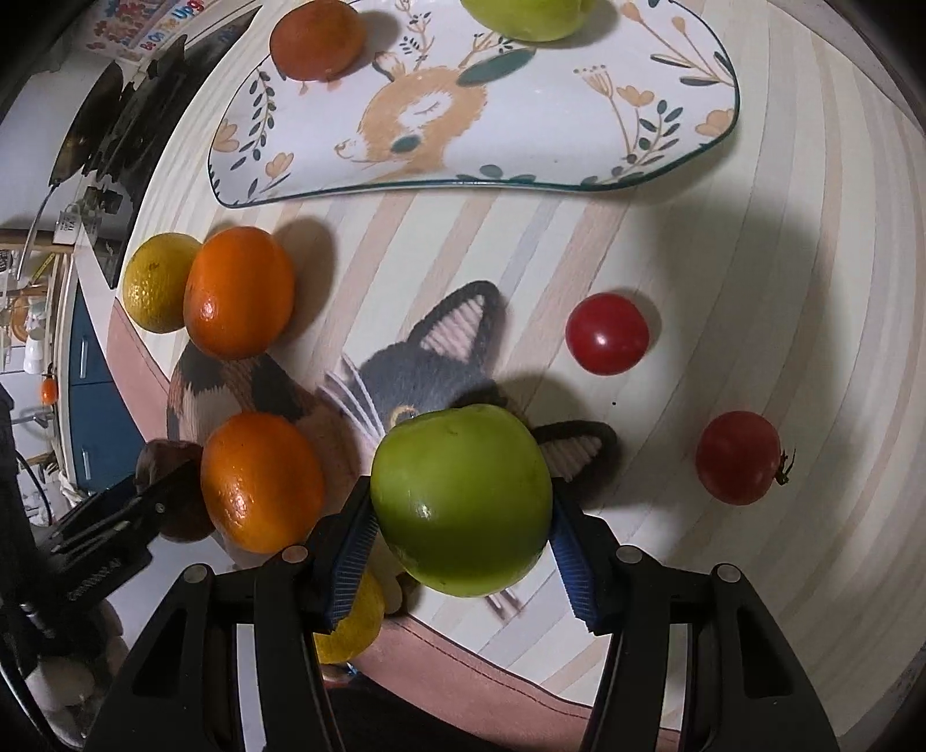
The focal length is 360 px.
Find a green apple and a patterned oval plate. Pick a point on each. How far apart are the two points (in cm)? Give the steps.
Green apple: pixel (461, 489), depth ~ 8.4 cm
Patterned oval plate: pixel (445, 100), depth ~ 11.8 cm
Difference across the image ~ 15.2 cm
Depth difference = 11.8 - 8.4 = 3.4 cm
Total distance = sqrt(difference across the image**2 + depth difference**2) = sqrt(15.2**2 + 3.4**2) = 15.6 cm
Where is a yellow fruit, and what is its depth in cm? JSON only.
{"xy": [168, 257], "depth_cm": 13.5}
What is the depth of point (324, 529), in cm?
8.6
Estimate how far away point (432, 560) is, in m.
0.087
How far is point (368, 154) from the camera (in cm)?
13.0
